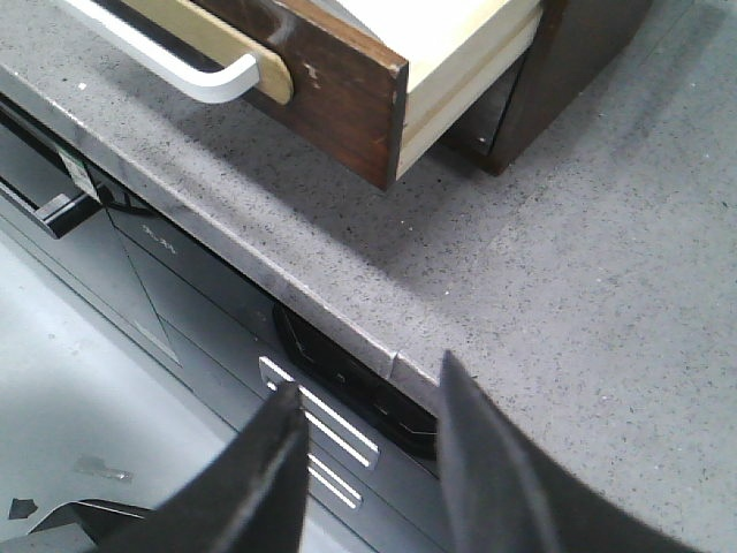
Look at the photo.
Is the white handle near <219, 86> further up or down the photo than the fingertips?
Up.

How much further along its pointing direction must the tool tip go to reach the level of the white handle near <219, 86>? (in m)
Around 0.179 meters.

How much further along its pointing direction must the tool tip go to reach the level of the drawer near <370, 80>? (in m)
Around 0.151 meters.

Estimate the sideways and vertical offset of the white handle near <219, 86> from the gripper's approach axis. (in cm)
Left: 7.2 centimeters, up: 5.4 centimeters.

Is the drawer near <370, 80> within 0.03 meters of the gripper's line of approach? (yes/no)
No.

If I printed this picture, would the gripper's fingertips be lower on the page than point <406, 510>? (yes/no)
No.

